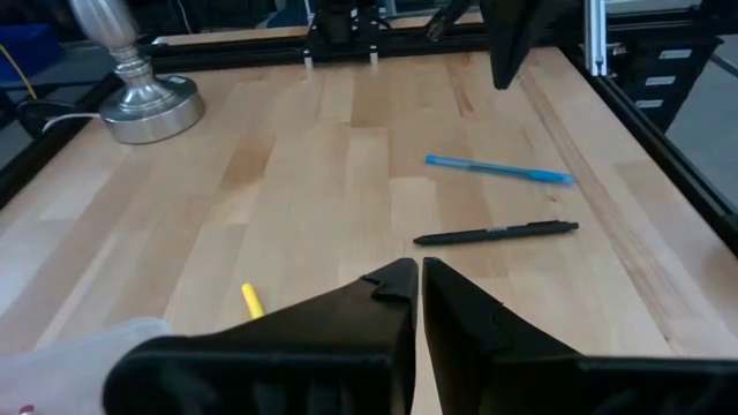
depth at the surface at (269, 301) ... 30.3 cm
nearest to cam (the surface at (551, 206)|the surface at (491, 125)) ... The surface at (551, 206)
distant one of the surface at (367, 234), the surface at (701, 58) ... The surface at (701, 58)
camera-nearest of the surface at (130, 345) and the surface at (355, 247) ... The surface at (130, 345)
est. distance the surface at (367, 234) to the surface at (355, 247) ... 1.8 cm
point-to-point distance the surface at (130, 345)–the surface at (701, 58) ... 85.6 cm
